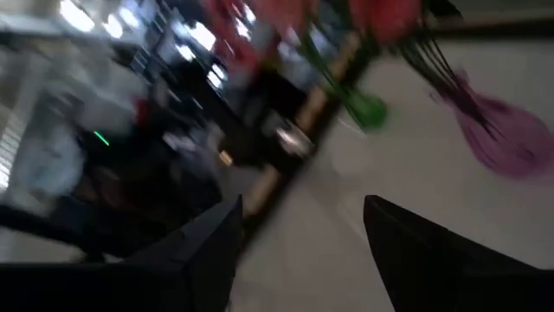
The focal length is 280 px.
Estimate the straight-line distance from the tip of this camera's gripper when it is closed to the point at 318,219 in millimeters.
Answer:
476

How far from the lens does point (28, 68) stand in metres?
3.642

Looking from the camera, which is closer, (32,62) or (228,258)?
(228,258)

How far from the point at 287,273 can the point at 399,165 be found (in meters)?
0.307

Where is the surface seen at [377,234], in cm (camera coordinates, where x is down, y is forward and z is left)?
(2.6, 9.5, -3.3)

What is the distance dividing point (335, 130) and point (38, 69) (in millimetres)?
4624

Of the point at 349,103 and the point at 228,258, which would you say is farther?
the point at 349,103

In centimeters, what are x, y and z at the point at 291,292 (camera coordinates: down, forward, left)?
(25.6, 53.8, -2.2)

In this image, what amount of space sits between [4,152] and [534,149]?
5338mm

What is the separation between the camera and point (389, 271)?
8.7 centimetres

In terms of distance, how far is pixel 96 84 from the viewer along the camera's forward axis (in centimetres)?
391.6

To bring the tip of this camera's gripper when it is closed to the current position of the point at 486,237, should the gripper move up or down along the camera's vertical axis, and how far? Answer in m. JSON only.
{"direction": "down", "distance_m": 0.068}

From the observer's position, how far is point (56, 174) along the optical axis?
4.038 meters

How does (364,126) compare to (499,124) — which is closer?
(499,124)

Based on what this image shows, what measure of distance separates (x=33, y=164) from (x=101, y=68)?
66.13 inches

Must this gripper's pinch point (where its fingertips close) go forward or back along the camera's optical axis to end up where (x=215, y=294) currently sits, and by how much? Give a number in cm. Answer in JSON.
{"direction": "back", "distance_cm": 3.4}

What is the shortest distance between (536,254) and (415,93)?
307 mm

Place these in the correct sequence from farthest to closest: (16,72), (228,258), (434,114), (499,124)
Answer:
(16,72) > (434,114) > (499,124) > (228,258)

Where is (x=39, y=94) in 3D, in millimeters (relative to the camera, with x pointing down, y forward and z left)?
(-867, 3772, 3245)

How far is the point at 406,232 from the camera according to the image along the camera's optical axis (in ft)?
0.253

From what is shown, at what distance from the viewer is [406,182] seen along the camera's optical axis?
42.6 cm

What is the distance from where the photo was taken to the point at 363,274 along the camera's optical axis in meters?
0.416

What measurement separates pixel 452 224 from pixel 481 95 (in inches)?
7.22

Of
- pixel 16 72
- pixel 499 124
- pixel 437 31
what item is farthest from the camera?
pixel 16 72

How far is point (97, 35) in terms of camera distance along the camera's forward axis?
342.2 centimetres

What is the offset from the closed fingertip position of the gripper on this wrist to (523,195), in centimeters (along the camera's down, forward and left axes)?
(2.0, 18.3, -24.4)

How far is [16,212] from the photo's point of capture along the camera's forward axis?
562 mm
